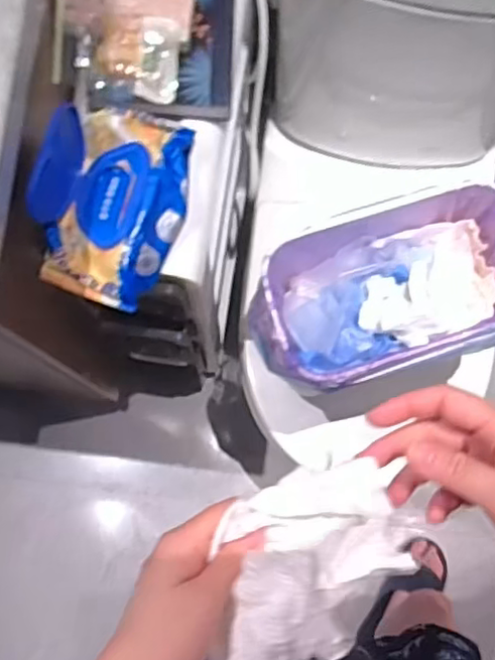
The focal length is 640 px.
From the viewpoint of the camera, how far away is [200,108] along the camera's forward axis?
0.701m

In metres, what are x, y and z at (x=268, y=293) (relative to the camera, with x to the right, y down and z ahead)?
(0.021, -0.031, 0.627)

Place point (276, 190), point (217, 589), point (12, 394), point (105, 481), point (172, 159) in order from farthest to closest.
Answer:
point (12, 394), point (105, 481), point (276, 190), point (172, 159), point (217, 589)

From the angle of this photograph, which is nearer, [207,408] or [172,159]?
[172,159]

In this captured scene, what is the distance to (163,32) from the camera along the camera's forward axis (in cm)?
68.9

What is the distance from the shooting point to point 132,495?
1.322 metres

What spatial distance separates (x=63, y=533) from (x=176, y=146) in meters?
0.922

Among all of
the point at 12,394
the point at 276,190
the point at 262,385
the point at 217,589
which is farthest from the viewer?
the point at 12,394

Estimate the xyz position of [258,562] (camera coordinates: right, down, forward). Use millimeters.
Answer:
(6, 116, 306)

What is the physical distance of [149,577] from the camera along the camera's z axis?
1.046 ft

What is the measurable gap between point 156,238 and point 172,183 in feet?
0.181

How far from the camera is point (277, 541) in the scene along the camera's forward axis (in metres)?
0.335

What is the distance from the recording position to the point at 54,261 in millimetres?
647

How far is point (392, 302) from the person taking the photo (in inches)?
26.67

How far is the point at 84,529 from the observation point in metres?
1.313

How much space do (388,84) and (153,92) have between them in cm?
51.9

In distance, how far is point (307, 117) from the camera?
101.3cm

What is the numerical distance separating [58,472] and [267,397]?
0.617 metres

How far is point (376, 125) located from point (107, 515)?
35.77 inches

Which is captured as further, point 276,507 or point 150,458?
point 150,458

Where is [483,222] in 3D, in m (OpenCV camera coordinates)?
(0.249, -0.110, 0.689)

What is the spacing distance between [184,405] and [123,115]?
30.00 inches

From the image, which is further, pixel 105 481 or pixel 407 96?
pixel 105 481
